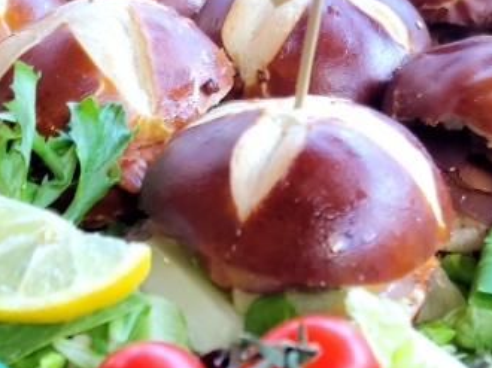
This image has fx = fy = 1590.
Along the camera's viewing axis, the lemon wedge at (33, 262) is 37.8 centimeters out.
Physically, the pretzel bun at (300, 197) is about 7.4 centimeters in length.
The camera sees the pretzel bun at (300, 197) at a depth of 37.9 centimeters.
